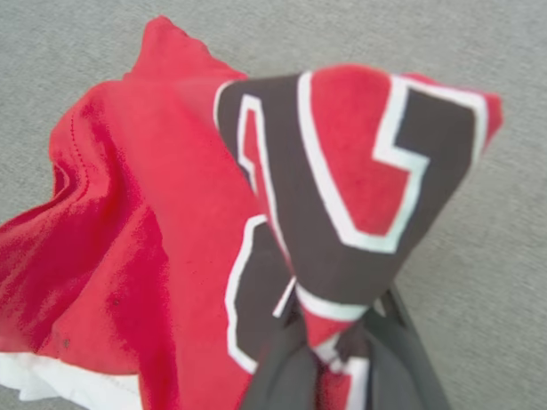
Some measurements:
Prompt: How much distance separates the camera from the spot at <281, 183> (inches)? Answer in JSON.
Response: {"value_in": 2.9}

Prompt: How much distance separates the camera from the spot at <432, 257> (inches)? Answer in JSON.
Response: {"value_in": 7.5}

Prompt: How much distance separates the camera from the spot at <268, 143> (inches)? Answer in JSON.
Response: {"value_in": 3.0}

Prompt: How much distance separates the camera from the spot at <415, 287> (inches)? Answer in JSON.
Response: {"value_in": 7.3}

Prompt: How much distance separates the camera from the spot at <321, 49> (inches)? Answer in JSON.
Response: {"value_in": 9.8}

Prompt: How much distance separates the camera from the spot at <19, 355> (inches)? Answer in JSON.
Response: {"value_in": 6.7}

